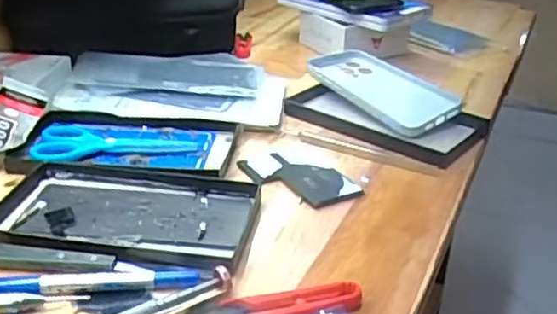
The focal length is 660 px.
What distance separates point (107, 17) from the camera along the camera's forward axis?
0.672 meters

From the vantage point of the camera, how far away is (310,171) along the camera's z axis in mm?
534

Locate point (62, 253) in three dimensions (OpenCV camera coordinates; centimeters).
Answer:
(-13.5, 6.1, 41.6)

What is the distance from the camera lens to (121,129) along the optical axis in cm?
58.2

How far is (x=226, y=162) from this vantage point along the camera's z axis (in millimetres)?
549

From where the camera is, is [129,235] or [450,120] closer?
[129,235]

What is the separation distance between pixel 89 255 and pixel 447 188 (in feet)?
0.914

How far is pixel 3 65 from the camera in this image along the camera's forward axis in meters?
0.599

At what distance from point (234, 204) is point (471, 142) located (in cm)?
22.8

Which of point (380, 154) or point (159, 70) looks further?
point (159, 70)

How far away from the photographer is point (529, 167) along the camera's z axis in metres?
1.836

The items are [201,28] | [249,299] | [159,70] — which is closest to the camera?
[249,299]

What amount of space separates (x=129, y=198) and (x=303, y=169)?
0.140m

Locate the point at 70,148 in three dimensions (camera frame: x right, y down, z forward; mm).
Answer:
(-168, -7, 535)

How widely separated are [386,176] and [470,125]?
117 millimetres

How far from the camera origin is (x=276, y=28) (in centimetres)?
87.4

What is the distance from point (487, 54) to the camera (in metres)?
0.811

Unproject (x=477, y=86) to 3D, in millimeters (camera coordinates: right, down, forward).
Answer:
(218, -77, 723)

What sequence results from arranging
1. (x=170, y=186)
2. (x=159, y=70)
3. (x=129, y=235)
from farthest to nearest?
(x=159, y=70), (x=170, y=186), (x=129, y=235)

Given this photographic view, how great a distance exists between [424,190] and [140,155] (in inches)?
9.09

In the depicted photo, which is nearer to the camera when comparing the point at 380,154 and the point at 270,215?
the point at 270,215

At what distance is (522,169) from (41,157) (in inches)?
62.04

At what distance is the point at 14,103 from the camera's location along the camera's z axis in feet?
1.771
